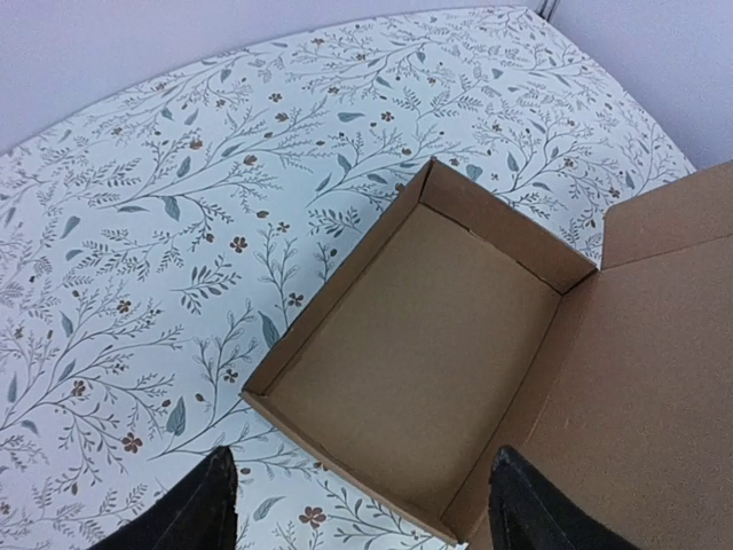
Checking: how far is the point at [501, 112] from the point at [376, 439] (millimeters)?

They're about 428mm apart.

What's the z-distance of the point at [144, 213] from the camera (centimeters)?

36.5cm.

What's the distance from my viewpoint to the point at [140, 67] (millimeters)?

The camera is 437mm from the point at [140, 67].

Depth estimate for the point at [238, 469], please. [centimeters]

I'd say 27.3cm.

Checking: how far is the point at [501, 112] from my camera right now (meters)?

0.475m from the camera.

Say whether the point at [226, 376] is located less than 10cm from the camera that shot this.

No

